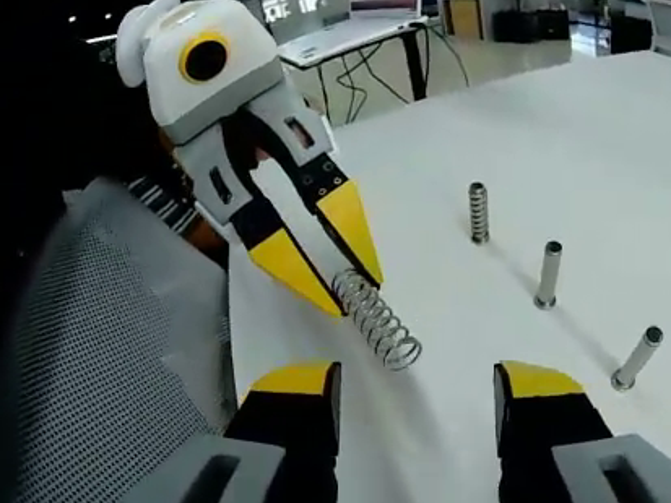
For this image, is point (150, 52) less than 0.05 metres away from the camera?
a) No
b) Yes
a) No

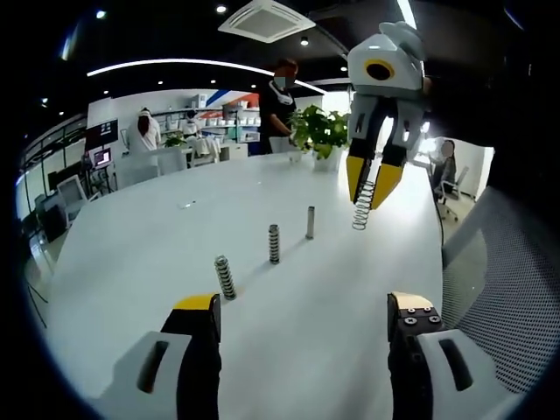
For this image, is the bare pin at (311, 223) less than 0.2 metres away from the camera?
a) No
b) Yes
a) No

